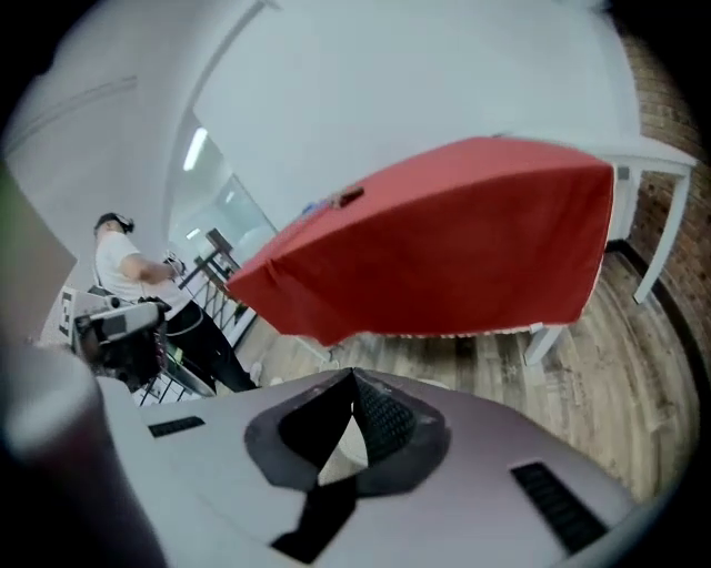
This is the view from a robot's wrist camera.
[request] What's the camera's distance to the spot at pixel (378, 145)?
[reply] 76.4 cm
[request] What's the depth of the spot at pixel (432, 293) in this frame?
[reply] 33.9 cm
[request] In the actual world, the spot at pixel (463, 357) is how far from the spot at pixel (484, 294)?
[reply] 55.2 cm
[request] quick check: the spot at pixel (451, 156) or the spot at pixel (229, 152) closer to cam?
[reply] The spot at pixel (451, 156)
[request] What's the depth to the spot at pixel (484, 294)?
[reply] 29.2 cm
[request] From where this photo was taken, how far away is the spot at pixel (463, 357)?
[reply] 67.1 cm
